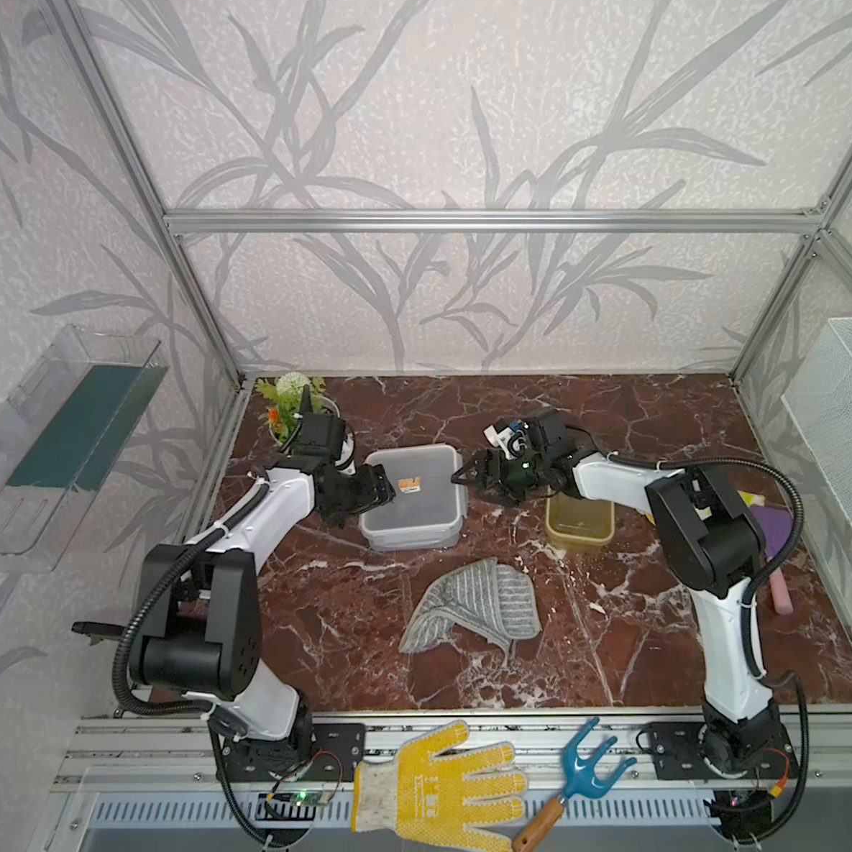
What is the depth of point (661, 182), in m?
0.94
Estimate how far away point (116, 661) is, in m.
0.41
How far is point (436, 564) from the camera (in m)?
0.94
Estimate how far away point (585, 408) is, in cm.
117.0
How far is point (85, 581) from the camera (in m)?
0.80
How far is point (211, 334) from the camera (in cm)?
113.7
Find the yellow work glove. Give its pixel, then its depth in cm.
(428, 796), 71.1 cm
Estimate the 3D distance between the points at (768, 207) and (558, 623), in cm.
83.3
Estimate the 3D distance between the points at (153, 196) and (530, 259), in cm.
68.3
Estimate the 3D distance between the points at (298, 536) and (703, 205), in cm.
96.2
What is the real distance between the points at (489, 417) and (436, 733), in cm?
61.4
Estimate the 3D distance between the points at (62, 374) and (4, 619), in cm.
32.5
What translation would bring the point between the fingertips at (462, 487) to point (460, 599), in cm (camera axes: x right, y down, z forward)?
-0.3, 16.3, -12.4
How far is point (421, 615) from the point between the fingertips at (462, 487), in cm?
23.0
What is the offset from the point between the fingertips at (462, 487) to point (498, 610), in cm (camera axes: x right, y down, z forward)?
5.7, 17.3, -14.1
